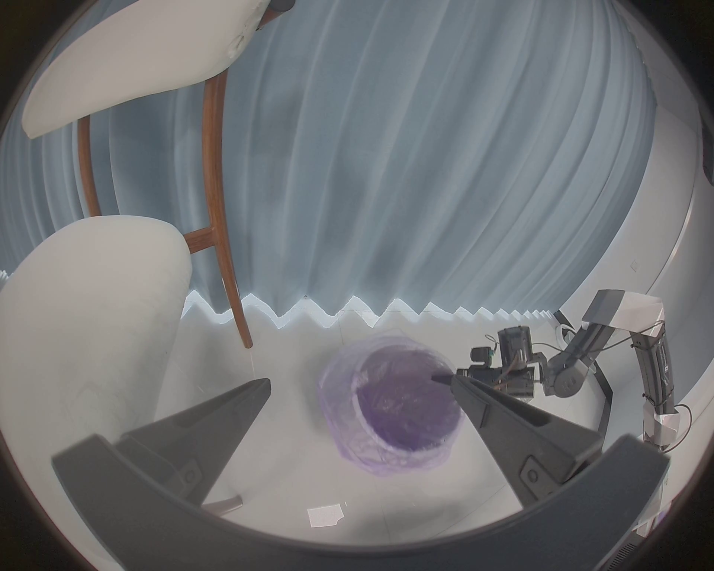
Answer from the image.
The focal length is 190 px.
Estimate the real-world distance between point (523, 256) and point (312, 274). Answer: 933 millimeters
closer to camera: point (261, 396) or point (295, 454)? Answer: point (261, 396)
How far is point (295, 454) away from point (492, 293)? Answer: 1065 millimeters
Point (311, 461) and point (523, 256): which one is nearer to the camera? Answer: point (311, 461)
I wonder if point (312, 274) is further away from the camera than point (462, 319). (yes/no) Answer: no
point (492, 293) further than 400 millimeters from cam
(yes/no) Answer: yes
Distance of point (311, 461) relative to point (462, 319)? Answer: 915 millimeters
